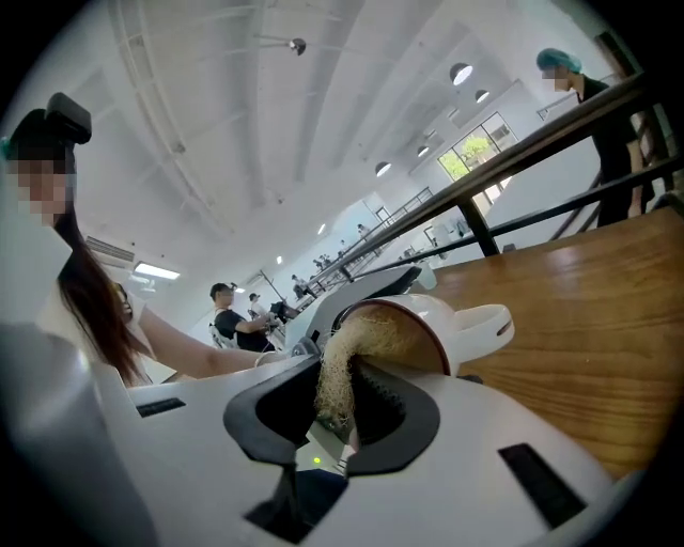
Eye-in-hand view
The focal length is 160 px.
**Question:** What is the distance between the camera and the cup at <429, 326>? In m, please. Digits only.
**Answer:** 0.071

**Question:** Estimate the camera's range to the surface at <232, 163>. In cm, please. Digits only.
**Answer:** 229.6

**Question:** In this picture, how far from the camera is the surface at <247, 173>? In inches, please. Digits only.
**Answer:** 106.5

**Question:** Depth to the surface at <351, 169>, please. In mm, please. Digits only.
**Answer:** 4432

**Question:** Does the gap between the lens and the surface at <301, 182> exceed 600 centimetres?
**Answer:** No

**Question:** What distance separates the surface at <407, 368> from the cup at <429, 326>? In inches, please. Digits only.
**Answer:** 1.1

